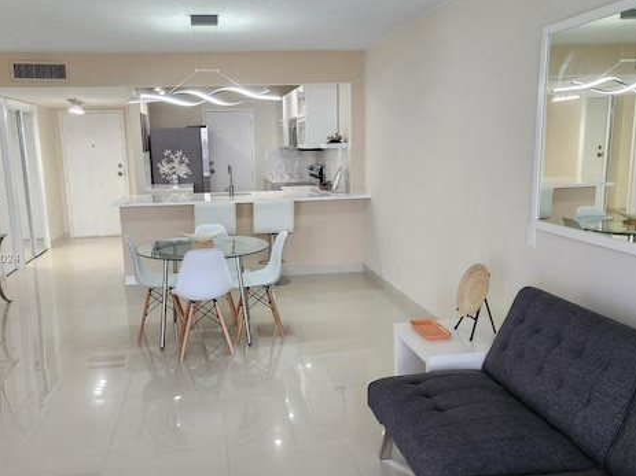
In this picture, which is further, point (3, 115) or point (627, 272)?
point (3, 115)

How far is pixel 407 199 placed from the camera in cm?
492

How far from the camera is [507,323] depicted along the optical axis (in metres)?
2.59

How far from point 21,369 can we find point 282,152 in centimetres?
589

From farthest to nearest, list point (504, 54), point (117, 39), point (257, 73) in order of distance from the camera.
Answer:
point (257, 73) > point (117, 39) > point (504, 54)

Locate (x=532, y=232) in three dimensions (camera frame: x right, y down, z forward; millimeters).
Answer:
(1163, -27, 3081)

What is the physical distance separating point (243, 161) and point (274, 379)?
589 centimetres

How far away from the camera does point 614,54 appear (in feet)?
8.07

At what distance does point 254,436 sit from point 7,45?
425 centimetres

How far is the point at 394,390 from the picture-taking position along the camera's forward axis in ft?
7.70

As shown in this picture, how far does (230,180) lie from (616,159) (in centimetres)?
687

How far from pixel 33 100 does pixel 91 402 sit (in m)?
5.64

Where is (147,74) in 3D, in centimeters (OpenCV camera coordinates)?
(-171, -164, 548)

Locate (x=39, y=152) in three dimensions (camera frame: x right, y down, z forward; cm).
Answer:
(-404, -123, 777)

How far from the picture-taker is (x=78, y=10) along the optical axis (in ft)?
12.1

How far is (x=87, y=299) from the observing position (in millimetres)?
5281

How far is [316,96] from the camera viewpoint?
6.31 metres

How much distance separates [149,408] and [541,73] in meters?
2.77

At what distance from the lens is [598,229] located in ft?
8.45

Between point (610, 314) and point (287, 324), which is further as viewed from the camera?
point (287, 324)

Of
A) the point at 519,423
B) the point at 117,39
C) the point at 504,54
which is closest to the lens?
the point at 519,423

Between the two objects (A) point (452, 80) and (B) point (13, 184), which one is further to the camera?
(B) point (13, 184)

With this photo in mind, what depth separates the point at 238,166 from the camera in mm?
8815
